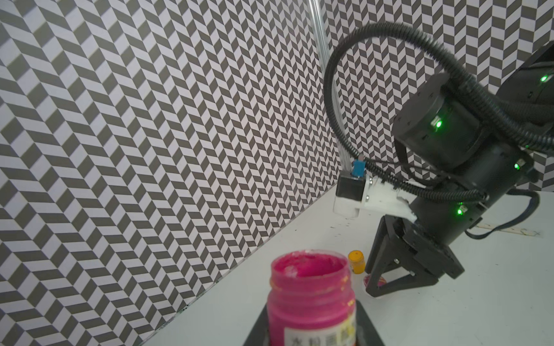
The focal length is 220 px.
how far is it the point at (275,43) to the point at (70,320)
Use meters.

0.764

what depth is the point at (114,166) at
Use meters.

0.469

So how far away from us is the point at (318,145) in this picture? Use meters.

0.810

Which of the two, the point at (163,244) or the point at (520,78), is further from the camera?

point at (163,244)

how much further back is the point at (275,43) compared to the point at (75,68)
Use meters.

0.233

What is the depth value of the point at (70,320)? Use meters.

0.443

